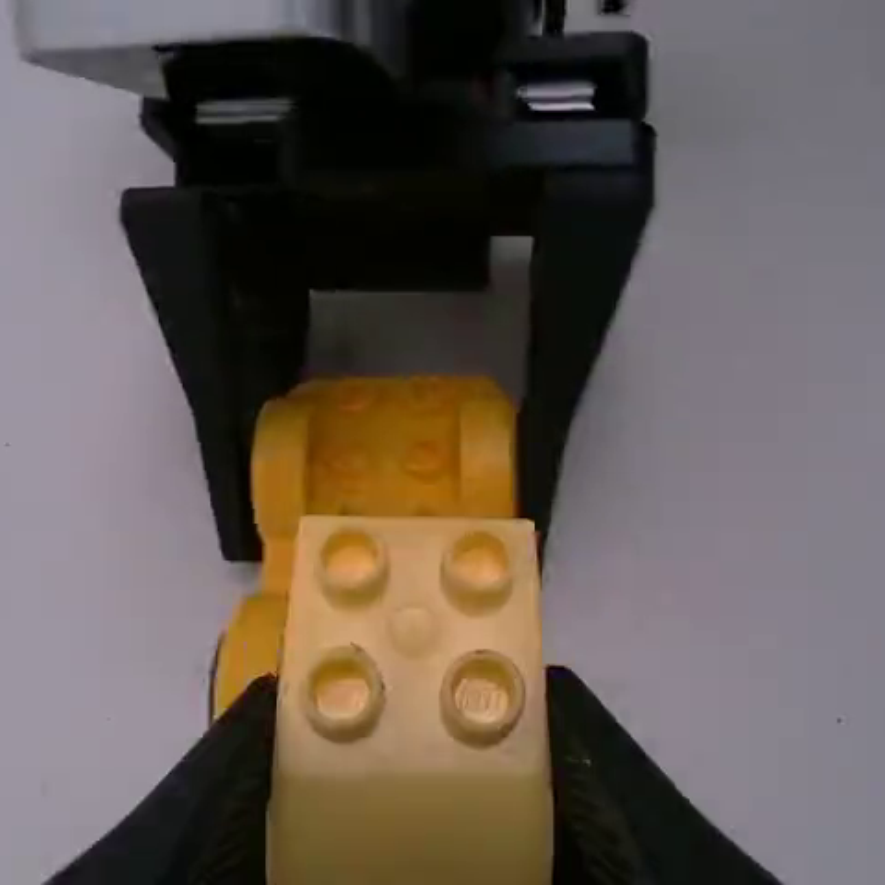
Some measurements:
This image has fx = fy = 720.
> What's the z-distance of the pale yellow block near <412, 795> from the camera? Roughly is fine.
3 inches.
